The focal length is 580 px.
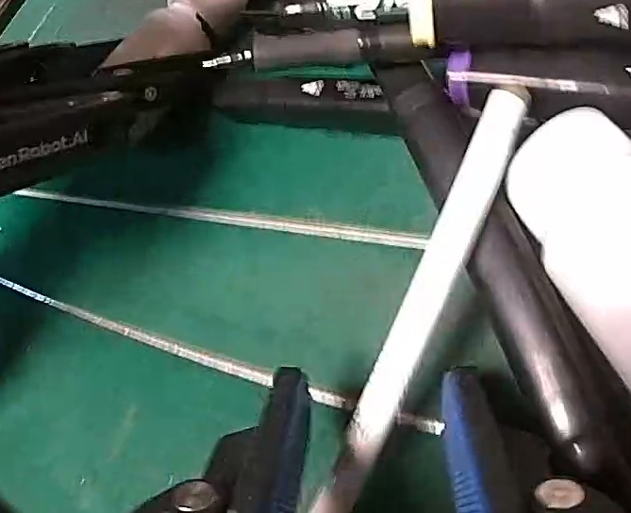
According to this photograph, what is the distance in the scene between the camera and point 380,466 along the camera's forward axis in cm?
13.1

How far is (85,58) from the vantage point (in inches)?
8.78

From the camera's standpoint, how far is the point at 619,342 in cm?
9.4

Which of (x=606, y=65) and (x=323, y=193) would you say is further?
(x=323, y=193)

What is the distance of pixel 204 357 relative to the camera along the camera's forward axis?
169mm

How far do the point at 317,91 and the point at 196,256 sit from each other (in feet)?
0.217

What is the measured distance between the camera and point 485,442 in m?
0.091

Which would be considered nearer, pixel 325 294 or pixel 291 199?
pixel 325 294

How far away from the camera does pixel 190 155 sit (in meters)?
0.215

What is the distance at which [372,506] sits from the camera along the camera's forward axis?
0.417ft

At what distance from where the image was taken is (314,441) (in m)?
0.141

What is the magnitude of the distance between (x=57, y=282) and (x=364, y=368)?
144 millimetres

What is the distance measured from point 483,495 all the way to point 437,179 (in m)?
0.075

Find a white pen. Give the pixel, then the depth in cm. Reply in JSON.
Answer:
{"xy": [437, 286], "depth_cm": 12.0}

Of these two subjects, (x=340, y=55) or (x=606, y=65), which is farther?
(x=340, y=55)

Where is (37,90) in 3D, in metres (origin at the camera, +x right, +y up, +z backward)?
(-0.089, 0.051, -0.163)

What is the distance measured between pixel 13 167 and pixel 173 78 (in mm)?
72

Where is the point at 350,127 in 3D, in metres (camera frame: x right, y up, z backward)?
(0.010, 0.040, -0.175)
